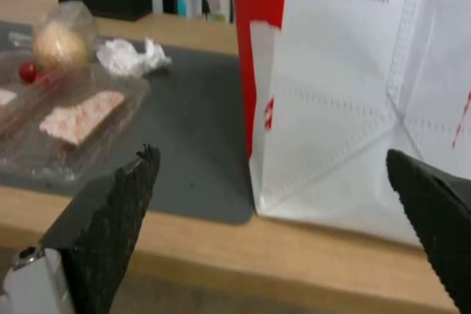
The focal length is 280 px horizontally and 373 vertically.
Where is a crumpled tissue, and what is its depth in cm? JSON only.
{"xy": [130, 57], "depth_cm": 44.9}
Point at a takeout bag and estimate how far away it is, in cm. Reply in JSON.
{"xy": [389, 82], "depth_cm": 20.4}
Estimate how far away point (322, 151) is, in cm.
23.1
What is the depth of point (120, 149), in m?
0.323
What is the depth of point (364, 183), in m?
0.231
